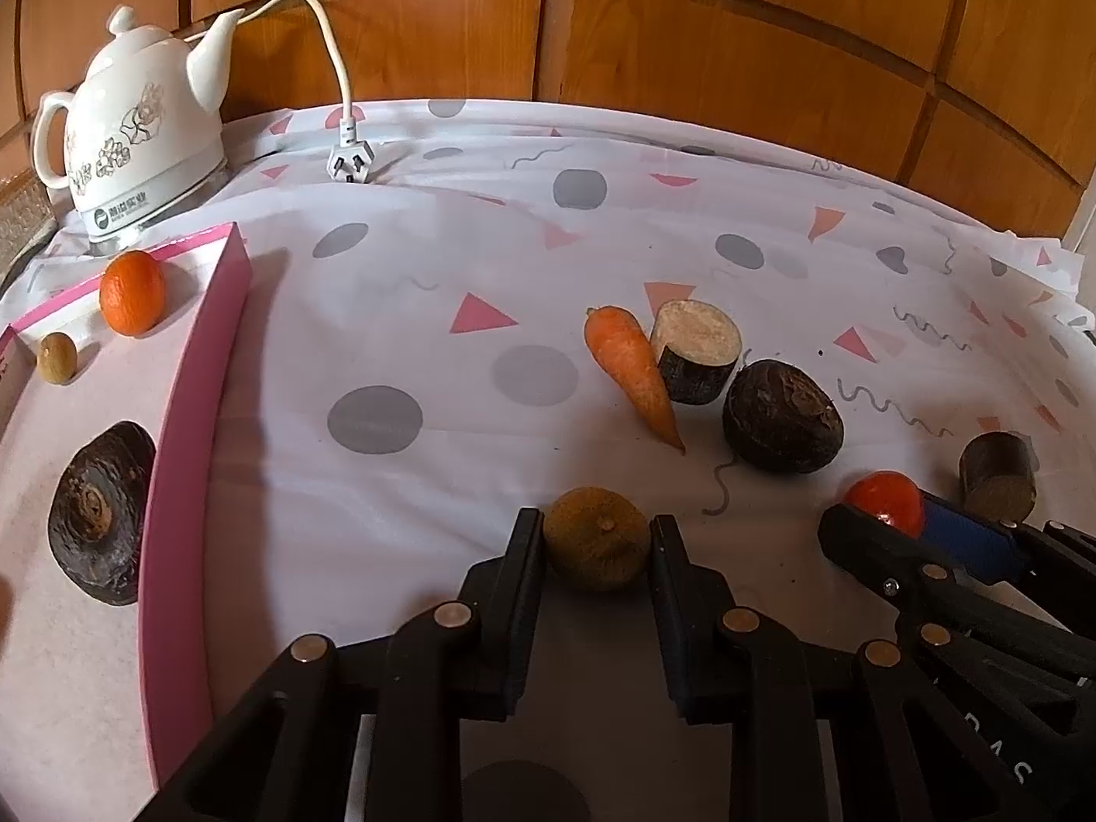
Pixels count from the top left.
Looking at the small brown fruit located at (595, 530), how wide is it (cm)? 2.5cm
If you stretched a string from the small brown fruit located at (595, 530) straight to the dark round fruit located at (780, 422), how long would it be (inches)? 2.8in
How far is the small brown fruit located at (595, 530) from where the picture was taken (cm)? 10.6cm
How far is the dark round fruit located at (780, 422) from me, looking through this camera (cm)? 14.1cm
